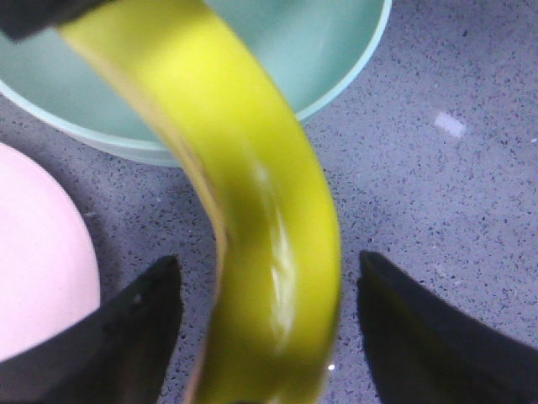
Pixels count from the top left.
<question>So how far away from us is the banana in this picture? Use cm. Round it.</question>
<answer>about 9 centimeters</answer>
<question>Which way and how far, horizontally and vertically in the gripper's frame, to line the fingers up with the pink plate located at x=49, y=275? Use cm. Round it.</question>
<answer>left by 11 centimeters; down by 5 centimeters</answer>
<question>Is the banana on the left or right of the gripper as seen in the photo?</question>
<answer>left</answer>
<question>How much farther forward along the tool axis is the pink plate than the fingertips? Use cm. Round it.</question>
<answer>about 9 centimeters</answer>
